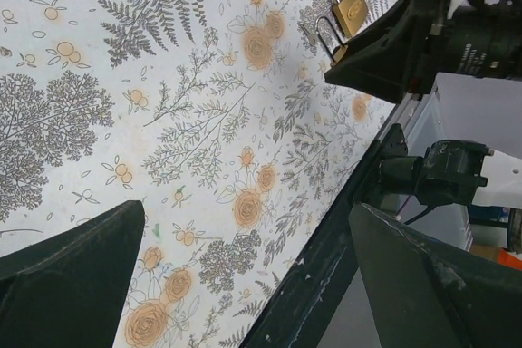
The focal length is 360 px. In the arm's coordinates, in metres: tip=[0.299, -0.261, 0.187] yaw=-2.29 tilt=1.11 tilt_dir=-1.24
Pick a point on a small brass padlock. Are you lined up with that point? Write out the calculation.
Small brass padlock: pixel (351, 7)
Where the gripper would land if it went straight down: (93, 193)
Offset right in the image ≈ 0.332 m
Offset up in the image ≈ 0.242 m
Image right, in the arm's axes = (cos(yaw), sin(yaw)) = (cos(-2.29), sin(-2.29)) = (-0.659, -0.752)
Image up, in the arm's axes = (-sin(yaw), cos(yaw)) = (0.752, -0.659)
Move = offset right * image right + offset up * image up = 0.332 * (-0.659, -0.752) + 0.242 * (0.752, -0.659) = (-0.037, -0.409) m
Goal = tip + move = (0.299, -0.261) + (-0.037, -0.409) = (0.262, -0.670) m
Length of the move = sqrt((-0.037)^2 + (-0.409)^2) = 0.411 m
Lined up (within 0.02 m)? 0.411 >= 0.02, so no
